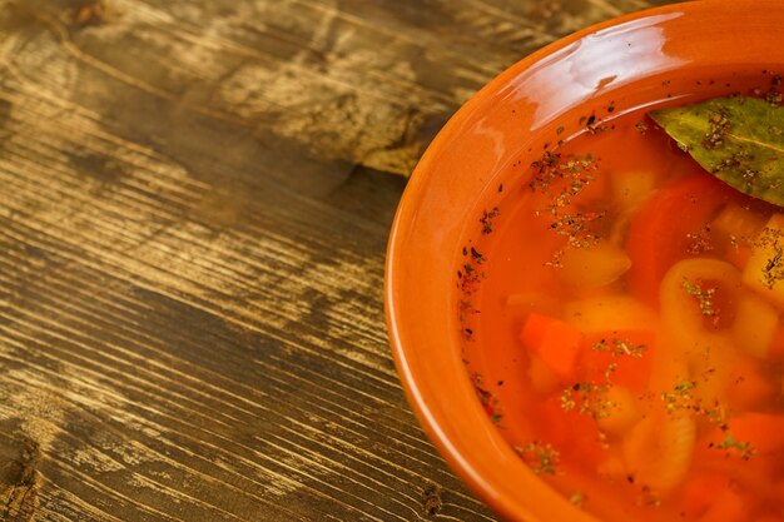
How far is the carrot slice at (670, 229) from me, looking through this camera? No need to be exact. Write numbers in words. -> twelve inches
